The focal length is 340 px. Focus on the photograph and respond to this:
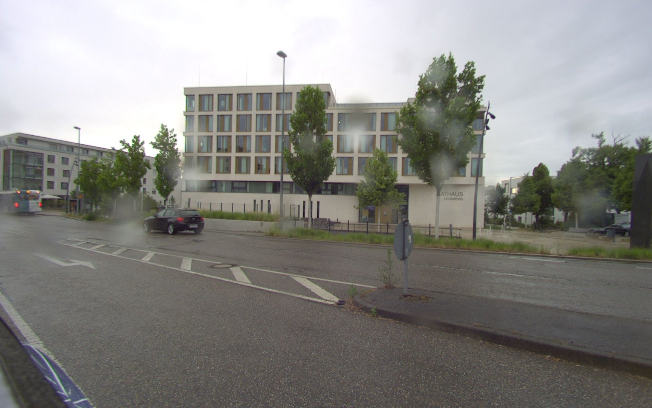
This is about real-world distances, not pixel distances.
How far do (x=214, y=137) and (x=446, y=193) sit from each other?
37.0 meters

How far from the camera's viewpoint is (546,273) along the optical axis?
25.8 ft

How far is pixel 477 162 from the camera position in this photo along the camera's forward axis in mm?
20823

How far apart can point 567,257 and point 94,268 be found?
44.4 feet

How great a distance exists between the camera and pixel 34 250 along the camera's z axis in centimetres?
1222

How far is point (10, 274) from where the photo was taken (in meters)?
7.88

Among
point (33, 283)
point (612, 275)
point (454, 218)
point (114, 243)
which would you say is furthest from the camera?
point (454, 218)

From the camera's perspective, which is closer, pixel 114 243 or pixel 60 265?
pixel 60 265

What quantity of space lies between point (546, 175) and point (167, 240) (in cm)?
7466

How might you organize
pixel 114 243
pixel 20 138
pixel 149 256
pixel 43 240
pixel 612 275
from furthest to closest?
pixel 20 138 → pixel 43 240 → pixel 114 243 → pixel 149 256 → pixel 612 275

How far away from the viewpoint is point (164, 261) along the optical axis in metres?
9.75

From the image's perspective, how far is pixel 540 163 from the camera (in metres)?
71.4

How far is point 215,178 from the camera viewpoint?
5442 cm

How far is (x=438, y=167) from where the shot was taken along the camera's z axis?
1475 centimetres

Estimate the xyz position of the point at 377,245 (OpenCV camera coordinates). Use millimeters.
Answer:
(2272, 1695, 13675)

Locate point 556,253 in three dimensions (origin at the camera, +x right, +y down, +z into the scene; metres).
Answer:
(8.06, 1.67, 11.62)

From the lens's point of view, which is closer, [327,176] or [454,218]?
[327,176]

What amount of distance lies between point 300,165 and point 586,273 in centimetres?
1288

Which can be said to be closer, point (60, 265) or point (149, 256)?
point (60, 265)

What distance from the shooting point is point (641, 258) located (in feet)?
33.9

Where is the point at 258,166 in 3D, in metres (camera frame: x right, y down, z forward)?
(-10.74, -6.10, 58.74)

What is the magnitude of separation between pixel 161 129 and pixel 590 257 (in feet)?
86.9

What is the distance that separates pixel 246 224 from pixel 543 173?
236 ft
